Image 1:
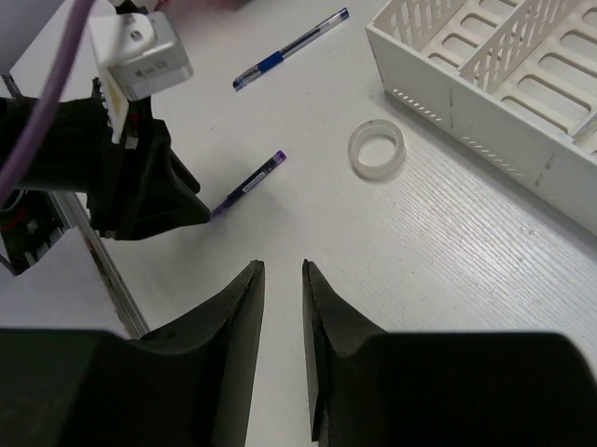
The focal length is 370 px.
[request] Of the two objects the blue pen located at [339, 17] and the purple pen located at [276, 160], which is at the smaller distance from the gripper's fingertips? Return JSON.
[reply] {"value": "purple pen"}
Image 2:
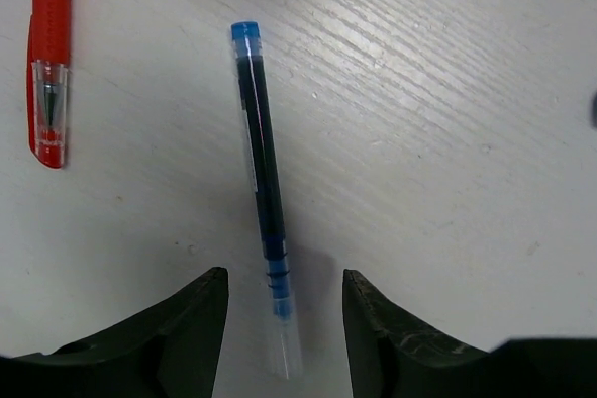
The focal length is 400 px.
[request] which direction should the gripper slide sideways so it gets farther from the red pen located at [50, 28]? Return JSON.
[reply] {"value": "right"}
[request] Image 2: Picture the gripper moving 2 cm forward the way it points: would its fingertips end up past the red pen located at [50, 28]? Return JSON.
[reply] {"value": false}
